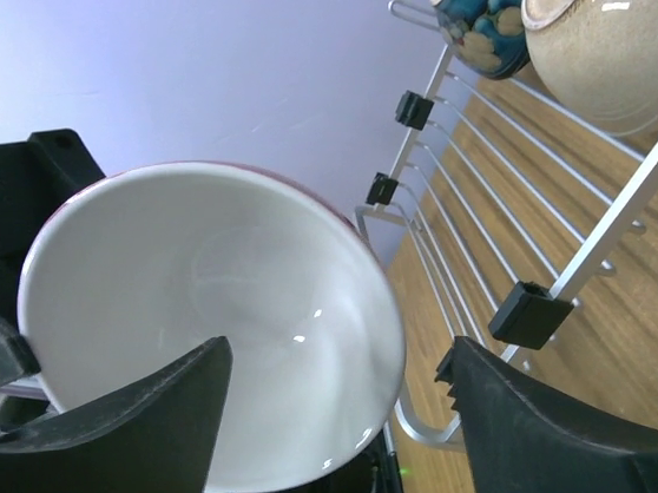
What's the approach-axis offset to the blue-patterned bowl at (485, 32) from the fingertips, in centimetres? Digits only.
25.3
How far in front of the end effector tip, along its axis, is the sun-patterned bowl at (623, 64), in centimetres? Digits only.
10.1
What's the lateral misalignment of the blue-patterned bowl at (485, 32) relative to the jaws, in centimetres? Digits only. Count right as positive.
+9.5
